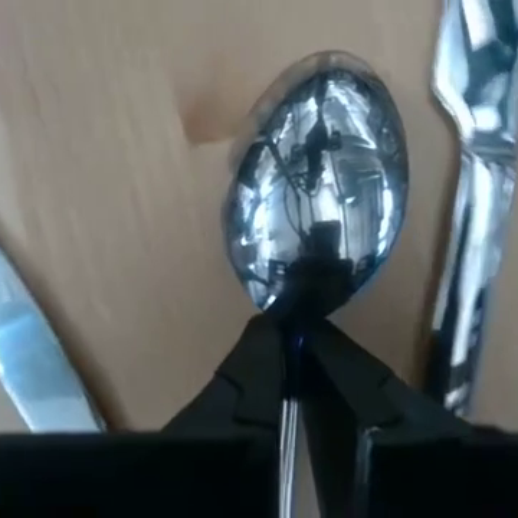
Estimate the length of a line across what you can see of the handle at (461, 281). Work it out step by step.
Real size ≈ 1.1 cm
Opposite edges: (441, 278), (490, 287)
Size in pixels = sqrt((490 - 441)^2 + (287 - 278)^2) = 50 px
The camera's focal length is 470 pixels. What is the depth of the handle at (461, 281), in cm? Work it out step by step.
Distance = focal length * real size / size in pixels = 470 * 1.1 / 50 = 10.3 cm
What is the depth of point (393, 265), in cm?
10.6
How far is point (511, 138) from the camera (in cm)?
10.0
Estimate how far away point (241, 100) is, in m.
0.11
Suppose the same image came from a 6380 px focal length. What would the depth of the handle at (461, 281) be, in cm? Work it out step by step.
Distance = focal length * real size / size in pixels = 6380 * 1.1 / 50 = 140.4 cm
